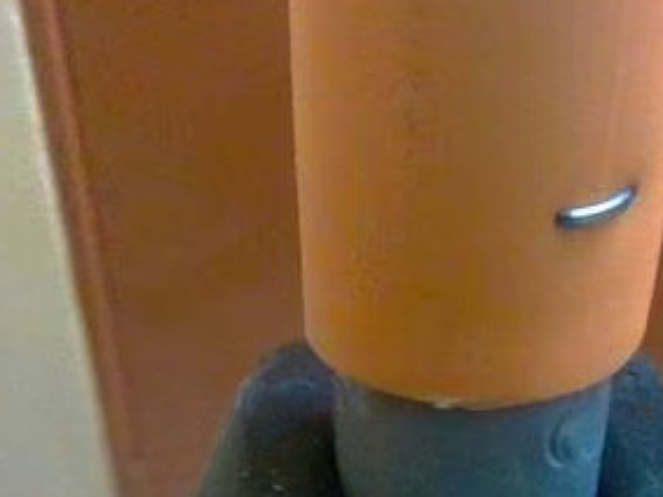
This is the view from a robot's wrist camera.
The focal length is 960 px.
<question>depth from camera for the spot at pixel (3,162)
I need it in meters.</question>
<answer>It's about 0.914 m away.</answer>
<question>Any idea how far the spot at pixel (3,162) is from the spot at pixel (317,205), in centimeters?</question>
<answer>I get 91.0 cm.</answer>
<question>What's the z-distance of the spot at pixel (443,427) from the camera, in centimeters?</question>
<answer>It's about 6.0 cm away.</answer>
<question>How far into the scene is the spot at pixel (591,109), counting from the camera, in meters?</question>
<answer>I'd say 0.055 m.</answer>
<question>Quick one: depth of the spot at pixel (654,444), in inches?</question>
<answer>Maybe 2.7 in.</answer>
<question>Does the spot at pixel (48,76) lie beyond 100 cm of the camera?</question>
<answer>No</answer>
